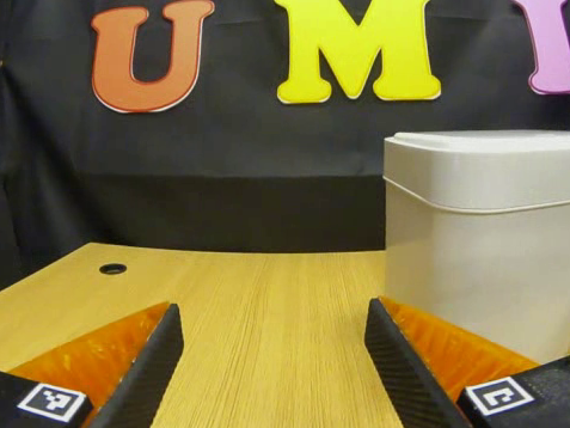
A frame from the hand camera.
How far from the camera would you say the spot at pixel (221,285) is? A rough figure will do.
Answer: 589 mm
How far from the camera would you say the spot at pixel (46,24) is? A rough figure will do.
Answer: 657 mm
How far from the camera would you say the spot at pixel (51,8) is? A rough figure will do.
Answer: 649 mm
How far from the camera would you say the spot at pixel (500,35) is? A rough figure will do.
Answer: 619 mm
How far from the camera would you say the spot at pixel (196,62) is? A rough figure will do.
Answer: 696 mm
How far from the camera would you say the spot at pixel (552,191) is? A rough figure will do.
Answer: 215 mm
Find the distance between the spot at pixel (221,285) and the spot at pixel (196,62). A rough figure will do.
Answer: 489 mm
